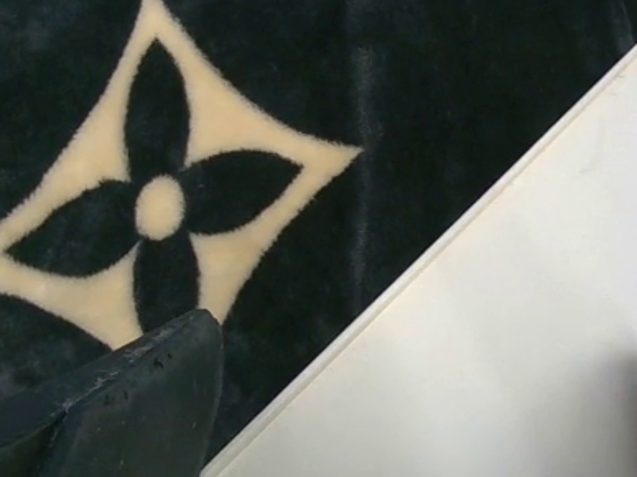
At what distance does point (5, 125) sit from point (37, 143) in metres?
0.013

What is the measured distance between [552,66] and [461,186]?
66mm

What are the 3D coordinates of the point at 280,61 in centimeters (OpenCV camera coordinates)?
(-1.4, -6.9, 28.7)

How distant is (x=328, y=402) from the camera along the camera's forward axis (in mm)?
155

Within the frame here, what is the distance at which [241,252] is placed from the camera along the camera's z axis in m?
0.287

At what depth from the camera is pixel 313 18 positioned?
0.289 meters

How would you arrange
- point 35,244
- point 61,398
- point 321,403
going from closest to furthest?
point 61,398
point 321,403
point 35,244

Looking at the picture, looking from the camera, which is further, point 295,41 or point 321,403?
point 295,41

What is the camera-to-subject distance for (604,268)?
16.2 cm

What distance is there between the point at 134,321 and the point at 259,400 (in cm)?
6.1

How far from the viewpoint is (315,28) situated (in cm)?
28.8

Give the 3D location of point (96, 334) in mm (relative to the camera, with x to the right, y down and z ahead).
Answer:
(-81, 36, 283)

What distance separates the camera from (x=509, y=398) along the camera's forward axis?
0.146 m

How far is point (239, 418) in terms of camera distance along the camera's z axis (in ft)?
1.001

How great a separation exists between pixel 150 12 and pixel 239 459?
20.1cm

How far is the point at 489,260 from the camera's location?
172mm

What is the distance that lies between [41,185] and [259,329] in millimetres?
96

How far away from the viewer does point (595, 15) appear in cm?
30.0

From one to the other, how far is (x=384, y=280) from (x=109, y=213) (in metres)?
0.108

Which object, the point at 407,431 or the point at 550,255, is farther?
the point at 550,255

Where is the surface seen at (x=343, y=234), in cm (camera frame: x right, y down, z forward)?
(1.1, -0.2, 28.8)

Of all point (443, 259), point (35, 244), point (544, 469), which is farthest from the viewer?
point (35, 244)

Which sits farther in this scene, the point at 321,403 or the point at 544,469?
the point at 321,403
